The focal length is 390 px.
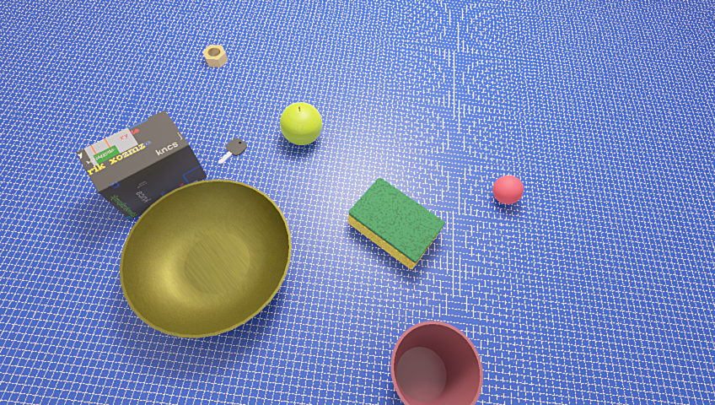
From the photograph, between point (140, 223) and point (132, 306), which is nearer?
point (132, 306)

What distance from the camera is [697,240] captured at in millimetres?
541

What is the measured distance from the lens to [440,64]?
0.670m

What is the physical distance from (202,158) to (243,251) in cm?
16.0

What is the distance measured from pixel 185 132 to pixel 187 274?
0.731 feet

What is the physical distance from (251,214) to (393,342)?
238mm

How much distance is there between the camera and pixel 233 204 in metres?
0.505

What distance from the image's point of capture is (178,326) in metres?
0.424

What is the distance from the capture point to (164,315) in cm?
43.3

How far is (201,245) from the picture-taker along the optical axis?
49.4 centimetres

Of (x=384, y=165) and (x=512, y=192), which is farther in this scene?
(x=384, y=165)

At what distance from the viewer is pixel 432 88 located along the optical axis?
0.644 meters

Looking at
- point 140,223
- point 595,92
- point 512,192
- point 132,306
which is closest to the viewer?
point 132,306

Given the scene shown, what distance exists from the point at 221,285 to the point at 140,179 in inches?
6.29

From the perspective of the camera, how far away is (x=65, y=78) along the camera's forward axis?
0.610m

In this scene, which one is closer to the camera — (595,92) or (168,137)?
(168,137)

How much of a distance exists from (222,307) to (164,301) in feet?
0.211

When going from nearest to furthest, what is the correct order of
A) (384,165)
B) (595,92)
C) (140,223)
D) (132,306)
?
(132,306) < (140,223) < (384,165) < (595,92)

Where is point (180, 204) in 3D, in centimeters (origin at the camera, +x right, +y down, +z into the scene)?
(-22.4, 0.3, 49.0)

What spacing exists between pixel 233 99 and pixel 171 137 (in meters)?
0.160

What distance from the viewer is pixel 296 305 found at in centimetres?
47.0

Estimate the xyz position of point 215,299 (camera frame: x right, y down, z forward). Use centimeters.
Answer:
(-17.0, 11.6, 46.3)

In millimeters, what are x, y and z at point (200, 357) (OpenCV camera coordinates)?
(-178, 175, 438)
